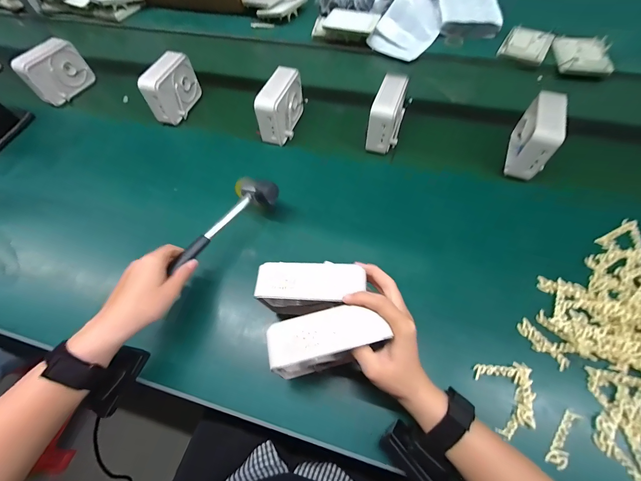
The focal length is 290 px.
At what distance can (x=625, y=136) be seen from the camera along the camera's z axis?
59.1 centimetres

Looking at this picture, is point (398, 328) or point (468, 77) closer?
point (398, 328)

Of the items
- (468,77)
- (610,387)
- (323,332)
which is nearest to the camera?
(323,332)

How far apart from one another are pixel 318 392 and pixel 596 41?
96.4cm

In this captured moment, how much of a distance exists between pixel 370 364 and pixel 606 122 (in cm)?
77.3

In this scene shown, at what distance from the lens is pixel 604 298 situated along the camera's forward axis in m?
0.376

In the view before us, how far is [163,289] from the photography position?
345 millimetres

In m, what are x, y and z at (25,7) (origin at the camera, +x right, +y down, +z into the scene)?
(-0.960, -0.758, 0.934)

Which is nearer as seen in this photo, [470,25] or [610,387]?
[610,387]

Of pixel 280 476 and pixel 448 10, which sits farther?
pixel 448 10

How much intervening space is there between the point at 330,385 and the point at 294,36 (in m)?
0.890

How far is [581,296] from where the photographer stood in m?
0.384

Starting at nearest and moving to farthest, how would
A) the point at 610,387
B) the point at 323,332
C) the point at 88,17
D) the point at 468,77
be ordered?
the point at 323,332 → the point at 610,387 → the point at 468,77 → the point at 88,17

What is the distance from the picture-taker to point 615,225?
43.9cm

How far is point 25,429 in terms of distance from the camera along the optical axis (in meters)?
0.259

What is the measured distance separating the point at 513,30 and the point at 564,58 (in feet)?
0.441

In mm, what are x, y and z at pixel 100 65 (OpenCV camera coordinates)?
(-572, -455, 744)

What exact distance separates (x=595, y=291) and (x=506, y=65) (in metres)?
0.573

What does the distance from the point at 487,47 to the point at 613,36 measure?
258 mm

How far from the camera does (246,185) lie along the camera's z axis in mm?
459

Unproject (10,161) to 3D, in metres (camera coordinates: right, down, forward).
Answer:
(-0.632, -0.162, 0.584)

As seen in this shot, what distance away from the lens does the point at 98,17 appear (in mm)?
887

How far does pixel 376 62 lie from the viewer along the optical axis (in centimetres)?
77.6
